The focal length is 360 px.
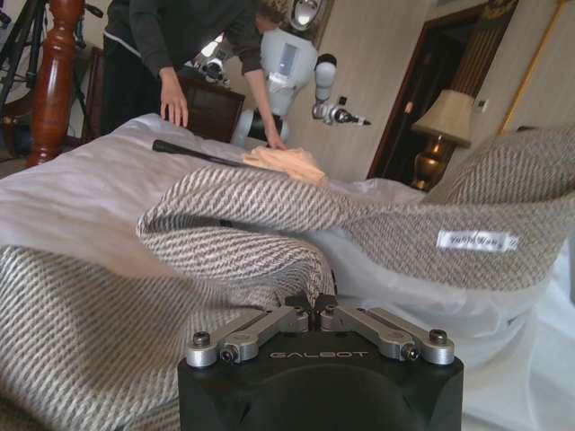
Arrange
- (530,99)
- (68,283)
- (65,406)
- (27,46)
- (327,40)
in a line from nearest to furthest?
(65,406)
(68,283)
(27,46)
(530,99)
(327,40)

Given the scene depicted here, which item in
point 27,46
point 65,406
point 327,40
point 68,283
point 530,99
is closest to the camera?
point 65,406

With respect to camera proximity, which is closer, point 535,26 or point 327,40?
point 535,26

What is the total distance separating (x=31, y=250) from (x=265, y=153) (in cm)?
104.3

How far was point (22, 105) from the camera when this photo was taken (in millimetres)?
2402

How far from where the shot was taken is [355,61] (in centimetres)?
353.4

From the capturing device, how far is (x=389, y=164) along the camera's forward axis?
389.5 cm

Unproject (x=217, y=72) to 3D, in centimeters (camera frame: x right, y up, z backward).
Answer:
(-30.2, 62.5, -148.6)

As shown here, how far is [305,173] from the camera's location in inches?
47.95

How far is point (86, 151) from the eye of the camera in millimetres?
739

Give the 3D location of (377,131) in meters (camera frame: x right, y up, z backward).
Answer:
(0.954, 0.963, -3.824)

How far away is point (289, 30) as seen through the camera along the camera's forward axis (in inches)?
65.81

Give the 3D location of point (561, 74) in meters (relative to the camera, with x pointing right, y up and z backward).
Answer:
(1.579, 0.854, -2.047)

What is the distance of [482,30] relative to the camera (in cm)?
269.6

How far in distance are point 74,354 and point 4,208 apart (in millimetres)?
302

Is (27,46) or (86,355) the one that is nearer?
(86,355)

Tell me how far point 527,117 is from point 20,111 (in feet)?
10.982

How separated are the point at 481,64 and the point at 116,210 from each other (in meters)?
2.966

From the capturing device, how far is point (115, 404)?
17.7 cm

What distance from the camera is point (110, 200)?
525mm

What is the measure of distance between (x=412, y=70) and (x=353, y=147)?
3.136 feet

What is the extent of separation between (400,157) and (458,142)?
1.266 metres

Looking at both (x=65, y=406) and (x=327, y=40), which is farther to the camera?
(x=327, y=40)
